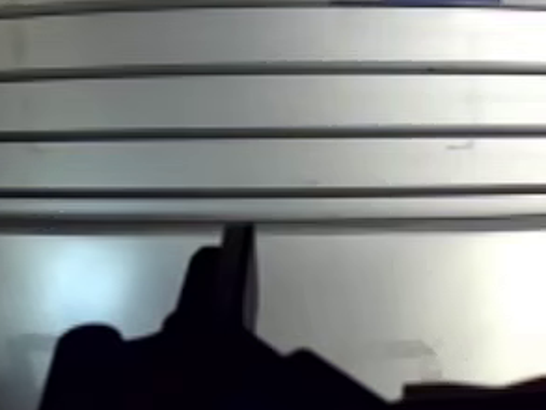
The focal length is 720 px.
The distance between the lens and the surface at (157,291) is 589mm.
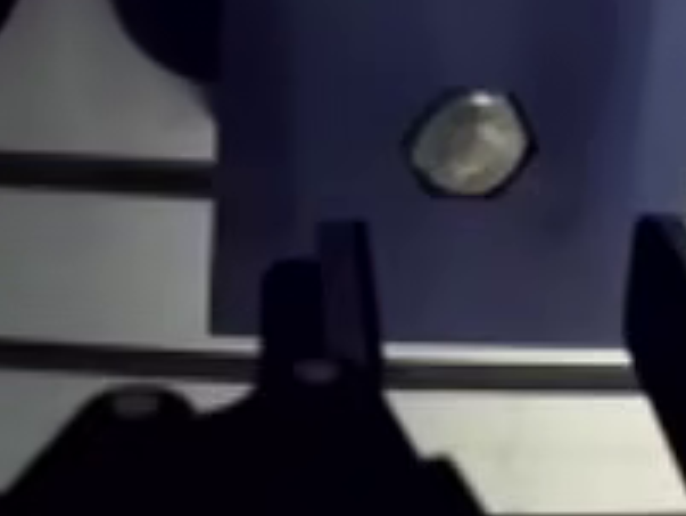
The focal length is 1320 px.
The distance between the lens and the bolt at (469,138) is 192mm.
